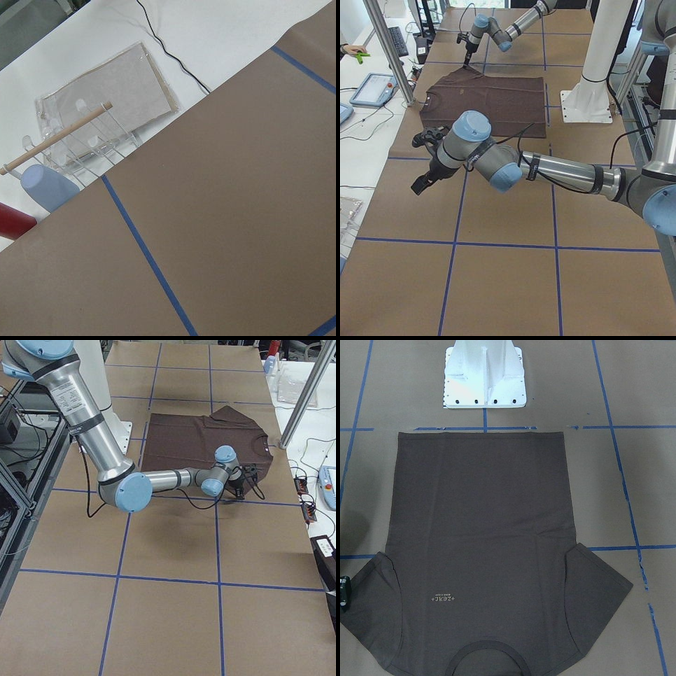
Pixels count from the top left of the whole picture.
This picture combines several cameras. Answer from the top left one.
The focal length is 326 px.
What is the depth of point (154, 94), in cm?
79.5
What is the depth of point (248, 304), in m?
0.443
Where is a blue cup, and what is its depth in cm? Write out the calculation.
Position in the image: (50, 185)
Opposite edges: (25, 170), (66, 201)
Span in the image = √((66 - 25)² + (201 - 170)²) = 51 px
Real span ≈ 9.6 cm
Depth = focal length × real span / span in the image = 326 × 9.6 / 51 = 61.4 cm
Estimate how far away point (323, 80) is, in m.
0.546
